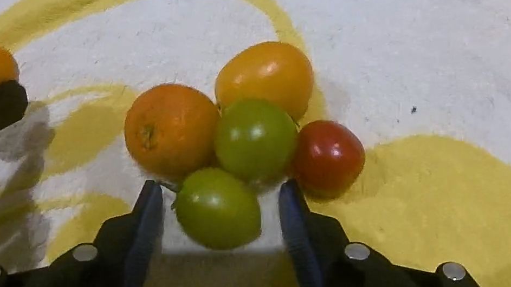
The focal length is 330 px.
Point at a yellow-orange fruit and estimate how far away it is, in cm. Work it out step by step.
Pixel: (265, 77)
Opposite edges: (220, 70), (314, 85)
Size in the image = √((314 − 220)² + (85 − 70)²) = 95 px
Real size ≈ 4.0 cm
Distance = focal length × real size ÷ size in the image = 330 × 4.0 ÷ 95 = 13.9 cm
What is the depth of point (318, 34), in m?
0.178
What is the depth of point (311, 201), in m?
0.123
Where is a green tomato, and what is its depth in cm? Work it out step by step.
Pixel: (219, 209)
Opposite edges: (179, 187), (258, 236)
Size in the image = √((258 − 179)² + (236 − 187)²) = 93 px
Real size ≈ 3.3 cm
Distance = focal length × real size ÷ size in the image = 330 × 3.3 ÷ 93 = 11.7 cm
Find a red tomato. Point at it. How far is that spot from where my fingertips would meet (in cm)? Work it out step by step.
Where the fingertips would meet: pixel (220, 197), depth ≈ 12.9 cm
Red tomato: pixel (329, 158), depth ≈ 11.2 cm
Ahead = object depth − fingertip depth = 11.2 − 12.9 = -1.7 cm
Right of the fingertips ≈ 3.8 cm
Down from the fingertips ≈ -1.8 cm
Straight-line distance = √(ahead² + right² + down²) = √((-1.7)² + 3.8² + (-1.8)²) = 4.5 cm
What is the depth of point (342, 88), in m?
0.153
